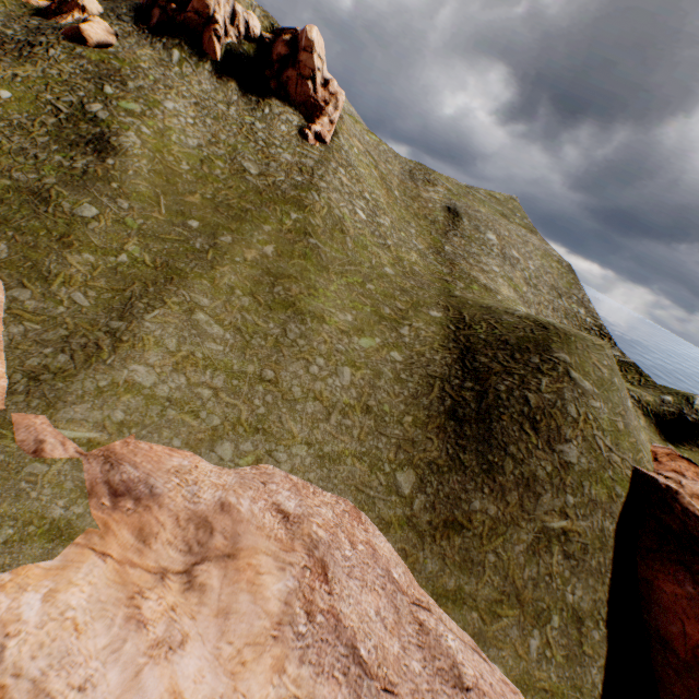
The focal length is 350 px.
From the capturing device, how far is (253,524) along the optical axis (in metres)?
15.2

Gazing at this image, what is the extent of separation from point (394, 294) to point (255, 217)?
13.7 metres

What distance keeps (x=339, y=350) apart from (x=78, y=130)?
26877mm

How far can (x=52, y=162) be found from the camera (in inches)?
984

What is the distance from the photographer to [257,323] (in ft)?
75.6

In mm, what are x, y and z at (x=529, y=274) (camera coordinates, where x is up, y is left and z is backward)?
(11071, -26587, -51719)

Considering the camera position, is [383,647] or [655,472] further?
[655,472]

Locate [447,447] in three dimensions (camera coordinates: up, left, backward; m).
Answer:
(-6.10, -6.10, -21.81)

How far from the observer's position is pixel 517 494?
2056 cm

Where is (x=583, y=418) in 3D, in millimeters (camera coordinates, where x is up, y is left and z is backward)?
(-4635, -15658, -23359)

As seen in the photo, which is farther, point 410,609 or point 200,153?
point 200,153

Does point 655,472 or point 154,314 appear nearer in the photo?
point 154,314

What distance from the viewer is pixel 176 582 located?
43.8 ft

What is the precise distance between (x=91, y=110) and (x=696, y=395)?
212ft

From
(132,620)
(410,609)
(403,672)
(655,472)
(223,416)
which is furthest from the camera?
(655,472)

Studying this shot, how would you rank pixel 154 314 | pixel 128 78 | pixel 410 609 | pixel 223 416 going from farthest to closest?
pixel 128 78 → pixel 154 314 → pixel 223 416 → pixel 410 609

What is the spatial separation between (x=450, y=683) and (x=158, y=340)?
68.0ft

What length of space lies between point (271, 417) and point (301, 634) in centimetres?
978

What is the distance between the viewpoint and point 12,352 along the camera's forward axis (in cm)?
1661

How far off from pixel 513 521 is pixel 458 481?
3646 millimetres

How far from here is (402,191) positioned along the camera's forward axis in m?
52.4

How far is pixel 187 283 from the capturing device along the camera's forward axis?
22547mm

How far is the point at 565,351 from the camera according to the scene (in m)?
26.0
